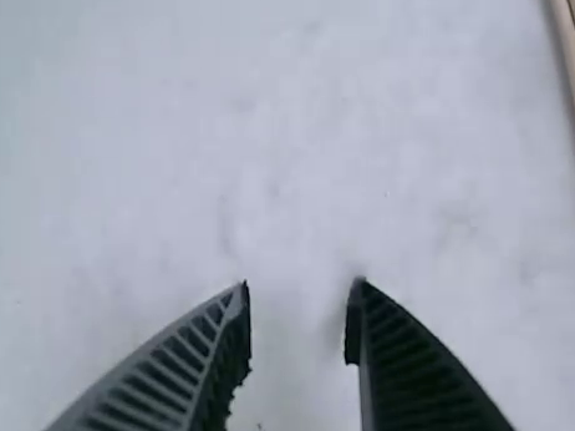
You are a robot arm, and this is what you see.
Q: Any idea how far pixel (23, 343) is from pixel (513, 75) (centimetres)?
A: 18.1
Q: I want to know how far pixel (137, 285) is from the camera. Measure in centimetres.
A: 18.7
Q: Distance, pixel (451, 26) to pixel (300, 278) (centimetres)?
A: 9.3
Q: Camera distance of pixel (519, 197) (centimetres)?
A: 15.9
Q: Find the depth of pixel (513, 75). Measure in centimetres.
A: 17.0
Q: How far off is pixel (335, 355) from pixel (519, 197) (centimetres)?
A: 6.7
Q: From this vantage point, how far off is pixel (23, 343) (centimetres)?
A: 19.4
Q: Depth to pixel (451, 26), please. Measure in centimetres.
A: 18.0
